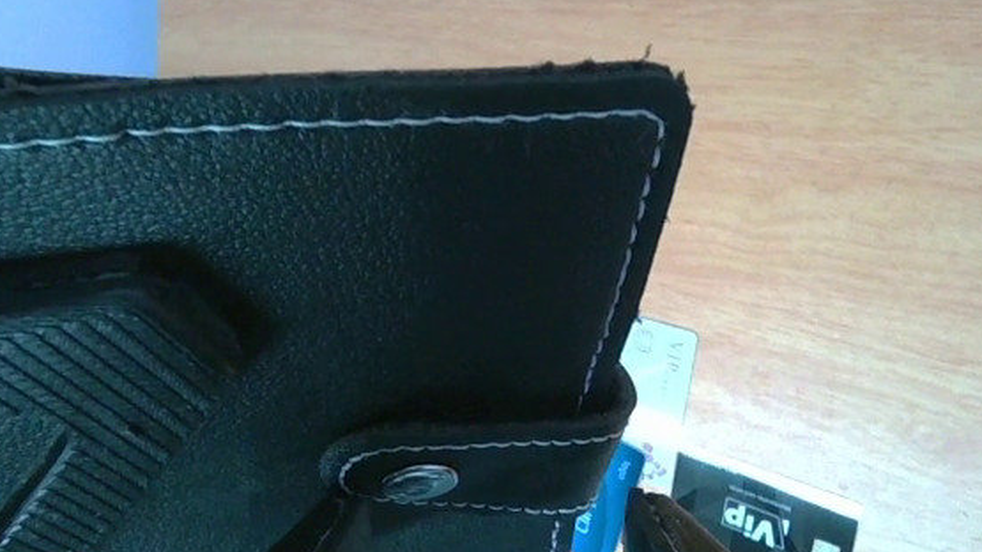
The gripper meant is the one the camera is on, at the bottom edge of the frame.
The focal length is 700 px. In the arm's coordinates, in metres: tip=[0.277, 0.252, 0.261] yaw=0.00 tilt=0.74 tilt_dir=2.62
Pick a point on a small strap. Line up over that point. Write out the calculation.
Small strap: pixel (535, 466)
Going straight down, the gripper lands at: (498, 528)
Error right in the picture: about 0.007 m
Error up in the picture: about 0.012 m
Picture right, in the arm's axes = (cos(yaw), sin(yaw)) = (cos(0.00), sin(0.00)) = (1.000, 0.000)
Picture up, in the arm's axes = (-sin(yaw), cos(yaw)) = (0.000, 1.000)
Move = error right * picture right + error up * picture up = 0.007 * (1.000, 0.000) + 0.012 * (0.000, 1.000) = (0.007, 0.012) m
Goal = tip + move = (0.277, 0.252) + (0.007, 0.012) = (0.284, 0.264) m
Distance to move = sqrt(0.007^2 + 0.012^2) = 0.014 m
Lined up before the move (within 0.02 m)? 0.014 < 0.02, so yes
